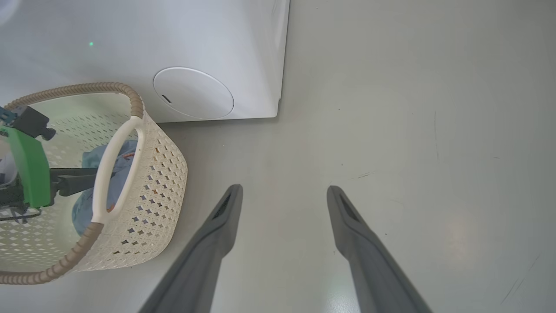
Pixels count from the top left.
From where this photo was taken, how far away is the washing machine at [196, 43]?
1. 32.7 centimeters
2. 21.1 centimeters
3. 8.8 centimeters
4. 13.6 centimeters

2

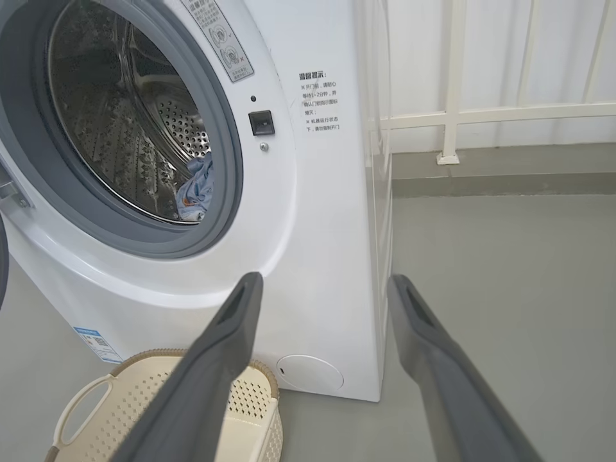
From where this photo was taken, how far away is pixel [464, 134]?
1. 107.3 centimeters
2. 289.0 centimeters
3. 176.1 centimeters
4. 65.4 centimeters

1

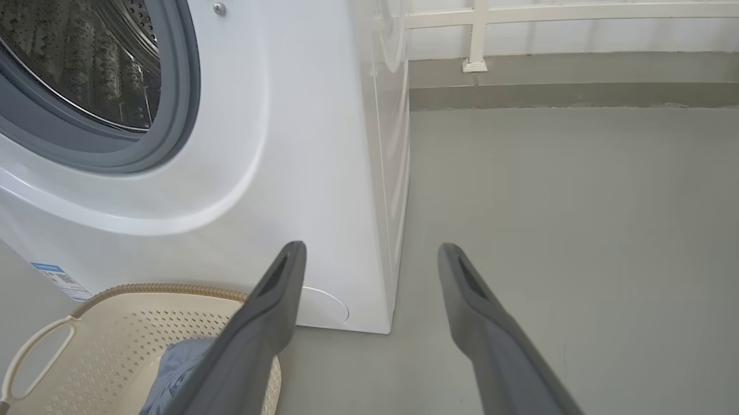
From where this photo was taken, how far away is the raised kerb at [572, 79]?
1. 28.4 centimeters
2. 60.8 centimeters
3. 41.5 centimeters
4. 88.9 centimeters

4

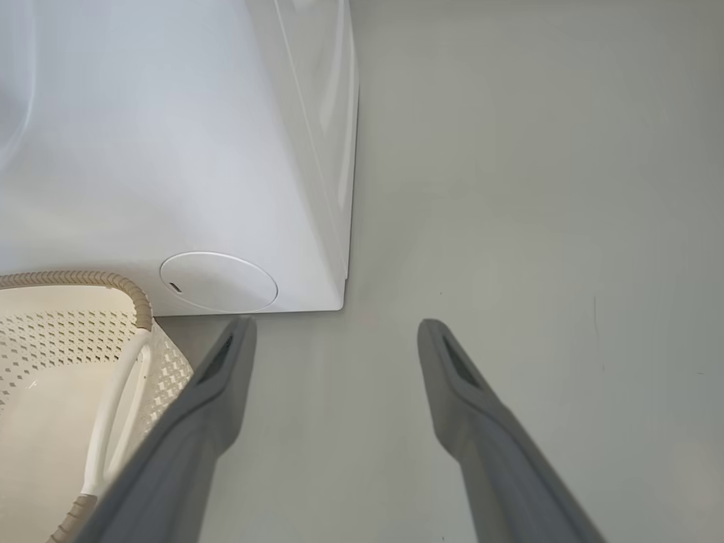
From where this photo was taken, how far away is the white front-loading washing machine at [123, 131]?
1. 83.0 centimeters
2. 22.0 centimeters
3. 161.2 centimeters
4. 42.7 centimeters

2

